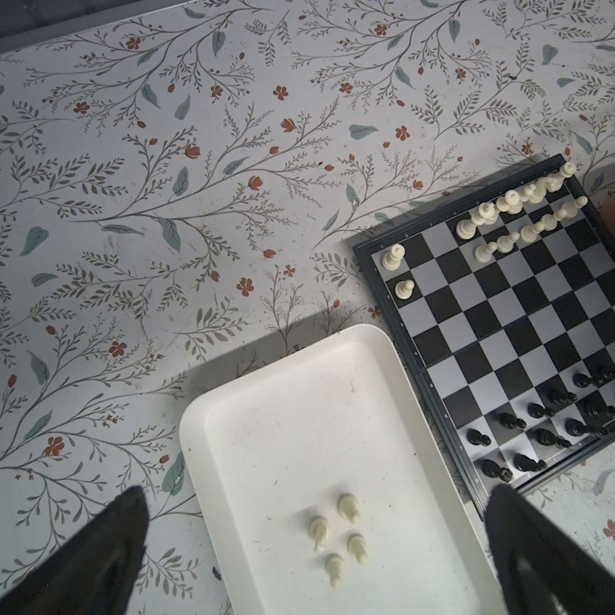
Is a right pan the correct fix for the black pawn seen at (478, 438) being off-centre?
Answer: yes
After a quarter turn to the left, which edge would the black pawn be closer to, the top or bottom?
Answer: top
